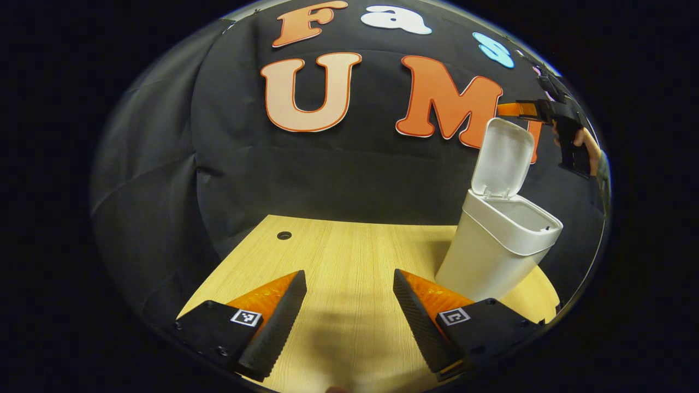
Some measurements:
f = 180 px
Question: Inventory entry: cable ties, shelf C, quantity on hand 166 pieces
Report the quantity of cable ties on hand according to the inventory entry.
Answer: 166 pieces

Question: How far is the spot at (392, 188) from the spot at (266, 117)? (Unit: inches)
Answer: 18.4

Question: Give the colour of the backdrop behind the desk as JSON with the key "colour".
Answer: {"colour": "black"}

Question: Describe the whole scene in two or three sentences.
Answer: A fisheye view shows a gripper with two black and orange fingers over a light wooden desk, with a white bin standing on the right with its lid up. Behind it hangs a dark cloth backdrop with large decorative letters, including a U and an M. Another orange and black gripper and part of a hand can be seen at the right edge.

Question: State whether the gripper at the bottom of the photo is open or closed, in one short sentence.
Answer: The gripper is open.

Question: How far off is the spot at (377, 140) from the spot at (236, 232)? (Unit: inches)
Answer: 24.2

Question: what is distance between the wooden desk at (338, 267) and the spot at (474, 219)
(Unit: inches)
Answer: 13.7

